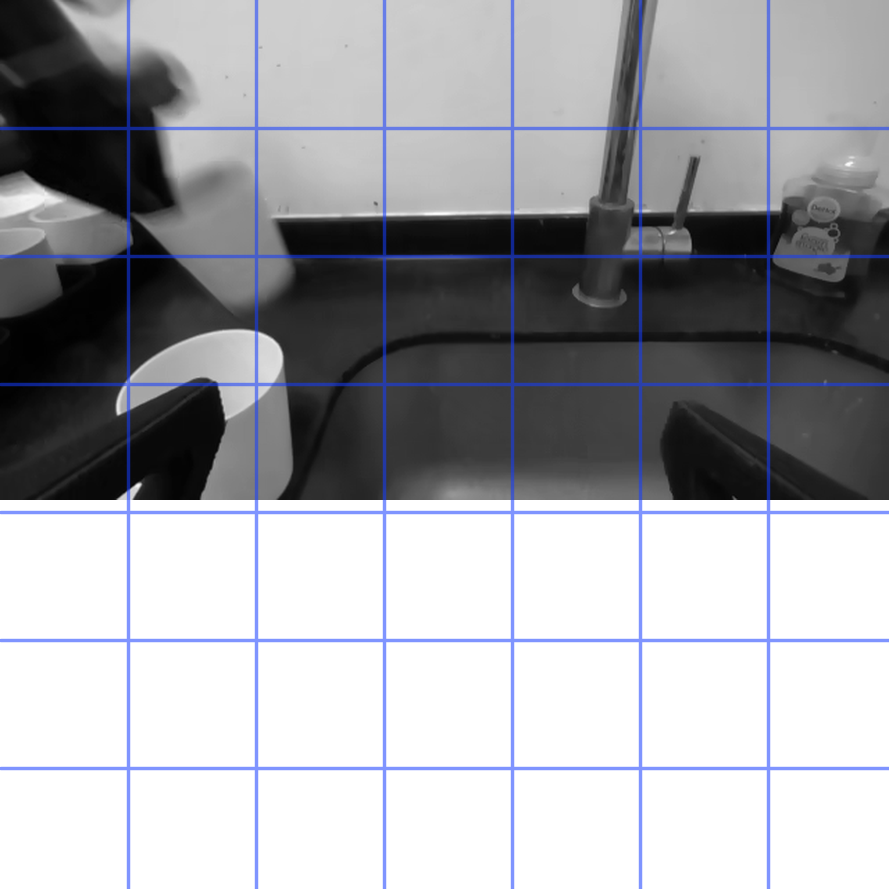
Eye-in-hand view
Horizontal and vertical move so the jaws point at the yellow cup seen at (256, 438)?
93 millimetres left, then 108 millimetres down
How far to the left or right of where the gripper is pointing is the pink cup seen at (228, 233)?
141 millimetres left
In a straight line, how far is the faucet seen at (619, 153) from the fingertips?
335 millimetres
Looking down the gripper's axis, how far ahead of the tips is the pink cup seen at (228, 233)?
191 millimetres
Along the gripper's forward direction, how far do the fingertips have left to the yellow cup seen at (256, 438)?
81 millimetres
